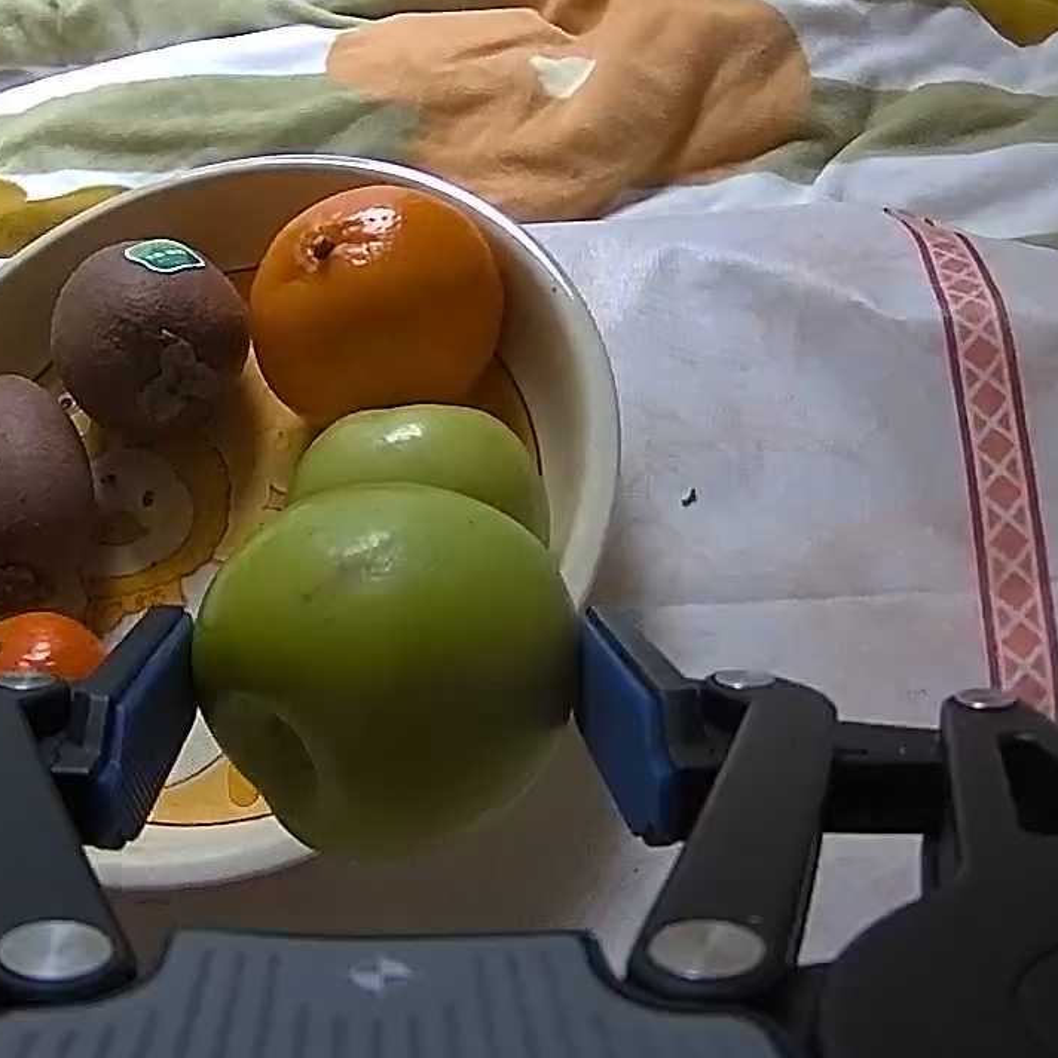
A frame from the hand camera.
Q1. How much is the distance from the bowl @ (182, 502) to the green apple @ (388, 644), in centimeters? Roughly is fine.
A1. Somewhere around 17 cm.

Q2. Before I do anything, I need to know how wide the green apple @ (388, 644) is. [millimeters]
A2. It's about 44 mm across.

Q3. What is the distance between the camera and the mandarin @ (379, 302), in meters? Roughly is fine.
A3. The mandarin @ (379, 302) sits about 0.24 m away.

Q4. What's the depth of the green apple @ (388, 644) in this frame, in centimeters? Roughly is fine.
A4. It's about 12 cm away.

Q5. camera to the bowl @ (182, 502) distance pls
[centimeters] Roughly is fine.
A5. Around 28 cm.

